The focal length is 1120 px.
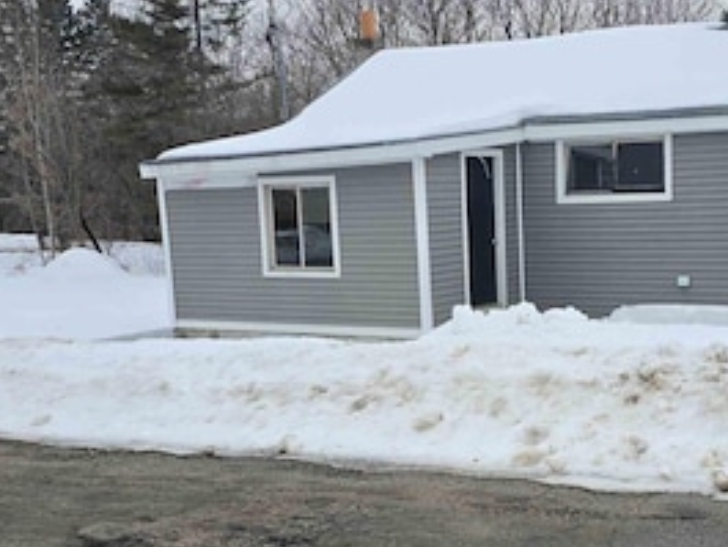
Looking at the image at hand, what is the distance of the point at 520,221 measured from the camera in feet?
53.2

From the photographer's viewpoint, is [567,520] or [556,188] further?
[556,188]

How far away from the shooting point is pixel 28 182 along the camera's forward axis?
131 feet

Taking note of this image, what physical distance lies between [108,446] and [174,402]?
0.93 metres

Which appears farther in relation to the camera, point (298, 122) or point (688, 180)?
point (298, 122)

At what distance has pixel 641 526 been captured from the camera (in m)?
6.18

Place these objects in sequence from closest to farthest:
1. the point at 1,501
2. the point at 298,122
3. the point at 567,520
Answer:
the point at 567,520 < the point at 1,501 < the point at 298,122

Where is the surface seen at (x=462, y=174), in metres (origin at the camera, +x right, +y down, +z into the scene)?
(1.35, -1.32, 15.22)

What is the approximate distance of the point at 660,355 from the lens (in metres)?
8.64

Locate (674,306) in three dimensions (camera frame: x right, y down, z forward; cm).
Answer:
(427, 44, 1513)

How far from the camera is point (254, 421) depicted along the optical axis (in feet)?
31.8

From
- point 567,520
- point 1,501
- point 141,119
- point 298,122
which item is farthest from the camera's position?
point 141,119

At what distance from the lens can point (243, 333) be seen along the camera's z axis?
1690cm

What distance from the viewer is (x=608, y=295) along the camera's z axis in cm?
1574

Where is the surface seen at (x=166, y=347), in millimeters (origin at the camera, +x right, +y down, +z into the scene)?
(-2021, 782, 11848)

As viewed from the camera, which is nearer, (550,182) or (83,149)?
(550,182)

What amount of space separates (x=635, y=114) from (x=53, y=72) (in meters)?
27.3

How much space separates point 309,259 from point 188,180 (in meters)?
2.27

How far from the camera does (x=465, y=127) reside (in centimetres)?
1505

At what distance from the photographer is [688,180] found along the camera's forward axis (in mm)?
15053

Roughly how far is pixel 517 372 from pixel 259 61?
33369mm

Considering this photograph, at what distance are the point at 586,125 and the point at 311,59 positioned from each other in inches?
970

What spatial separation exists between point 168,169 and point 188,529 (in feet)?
35.7
